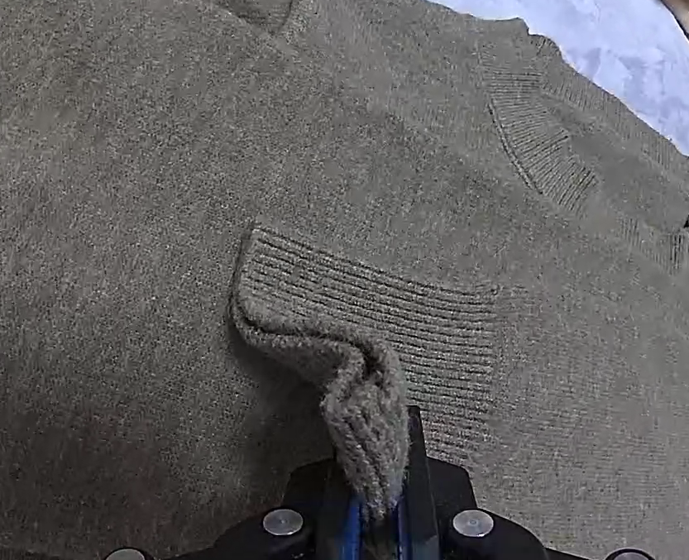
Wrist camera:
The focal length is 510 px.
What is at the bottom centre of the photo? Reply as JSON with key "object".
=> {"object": "black gripper"}
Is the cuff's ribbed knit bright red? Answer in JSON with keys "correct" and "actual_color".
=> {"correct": false, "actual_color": "greyish brown"}
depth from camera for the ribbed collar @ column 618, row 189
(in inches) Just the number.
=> 8
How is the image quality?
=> Slightly soft and grainy
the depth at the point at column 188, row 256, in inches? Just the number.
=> 4
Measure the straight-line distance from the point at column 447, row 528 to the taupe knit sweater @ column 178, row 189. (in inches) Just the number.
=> 4
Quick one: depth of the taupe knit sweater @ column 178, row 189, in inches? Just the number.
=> 4
